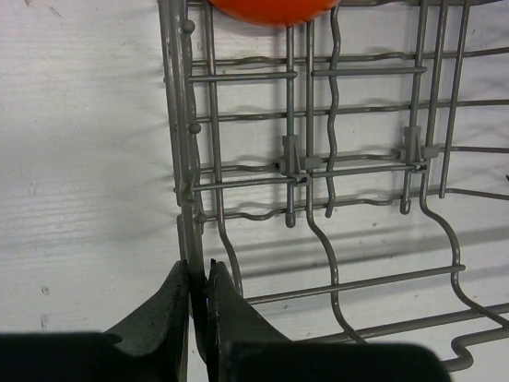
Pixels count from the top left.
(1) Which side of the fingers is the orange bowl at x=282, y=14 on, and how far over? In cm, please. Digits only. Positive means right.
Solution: 4.1
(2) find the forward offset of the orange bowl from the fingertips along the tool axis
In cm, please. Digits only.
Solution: 11.9
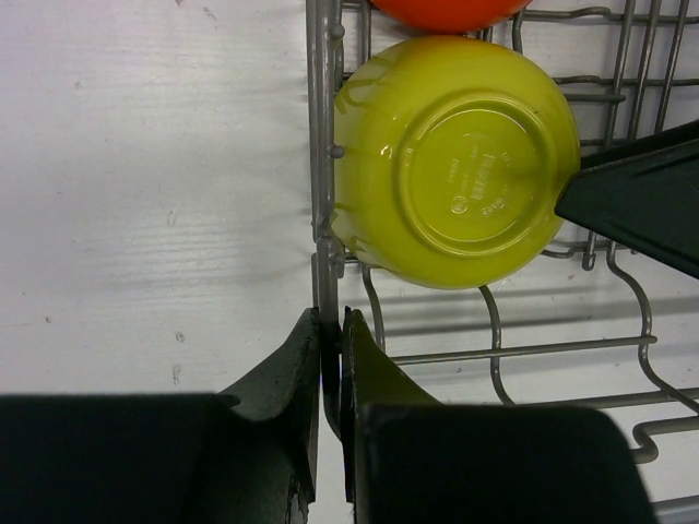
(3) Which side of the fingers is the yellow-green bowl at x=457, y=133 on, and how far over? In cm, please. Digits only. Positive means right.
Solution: 4.3
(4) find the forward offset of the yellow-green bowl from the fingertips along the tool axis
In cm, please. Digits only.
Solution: 5.1
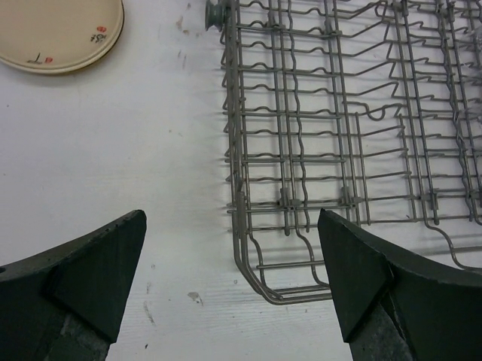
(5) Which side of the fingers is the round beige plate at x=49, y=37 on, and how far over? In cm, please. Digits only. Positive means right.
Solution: -20.2
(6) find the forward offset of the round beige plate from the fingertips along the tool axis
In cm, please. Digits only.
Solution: 24.7
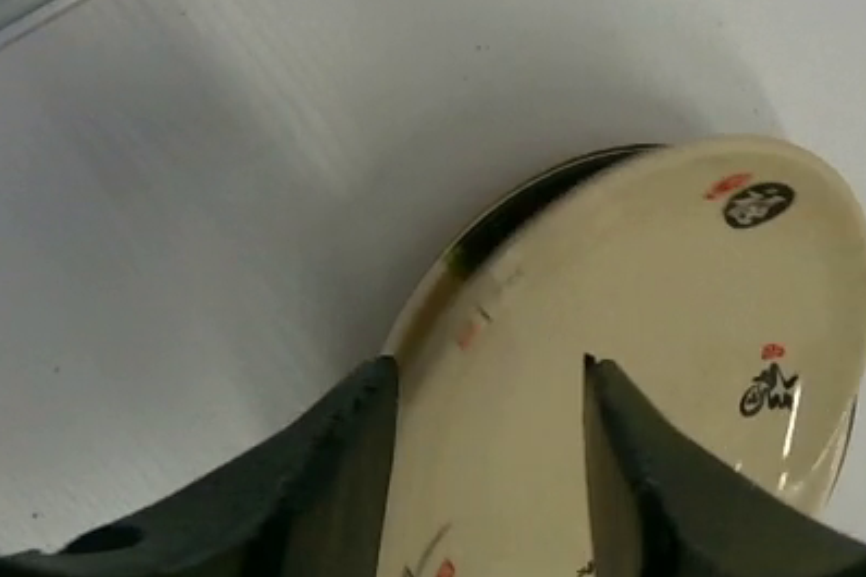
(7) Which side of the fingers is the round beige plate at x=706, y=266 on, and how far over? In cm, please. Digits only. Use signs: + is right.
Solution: 5.4
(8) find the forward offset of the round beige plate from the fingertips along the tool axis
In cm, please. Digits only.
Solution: 6.7
